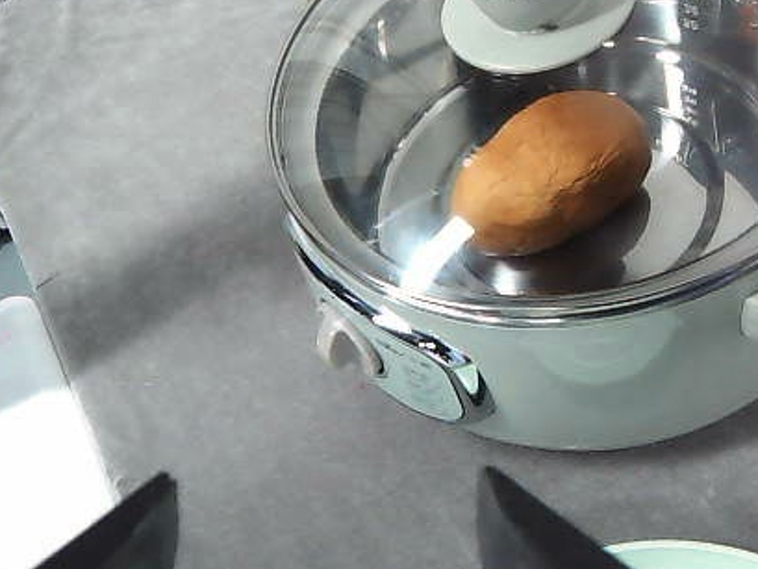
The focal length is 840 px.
[request] The potato: how wide?
[reply] 0.061 m
[request] What is the depth value of the lidded steamer?
[reply] 0.382 m
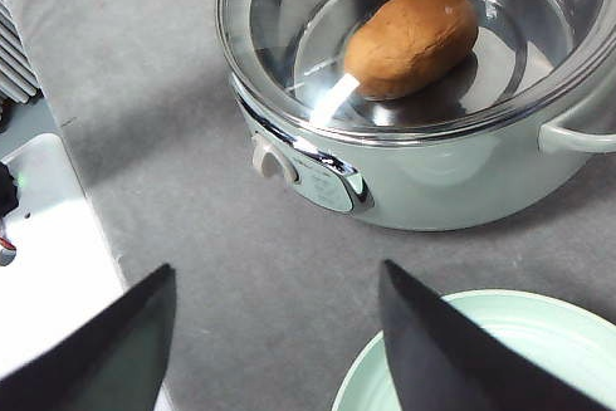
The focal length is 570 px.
[request] What is the depth value of the grey table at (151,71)?
[reply] 0.553 m
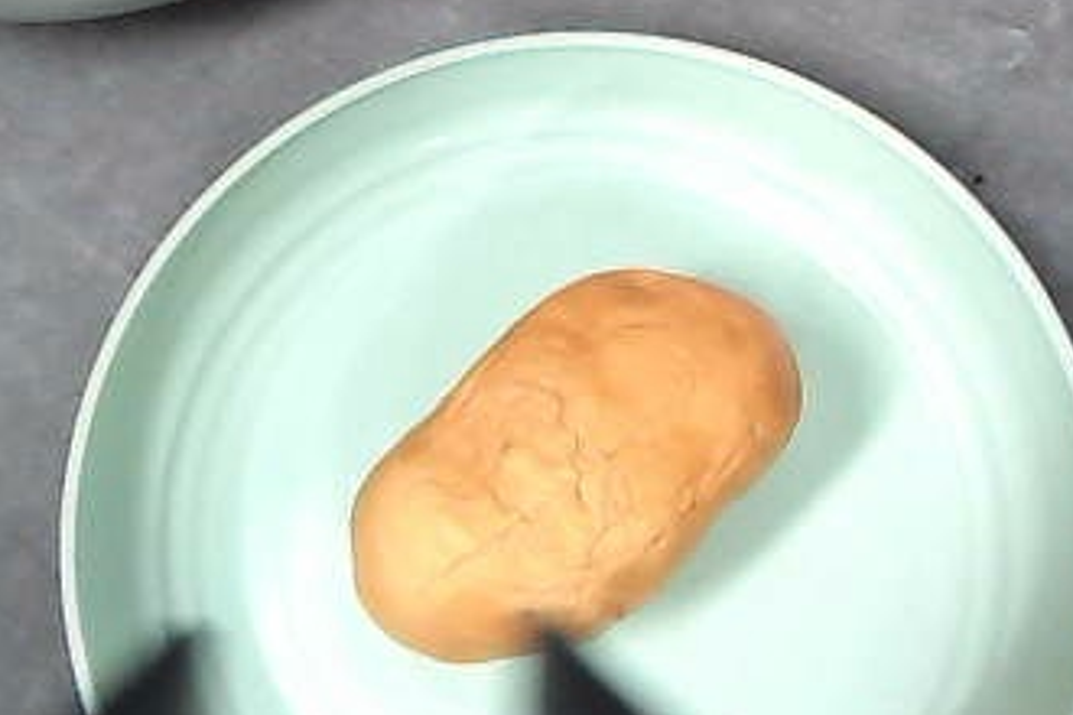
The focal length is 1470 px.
[request] What is the depth value of the potato?
[reply] 0.253 m
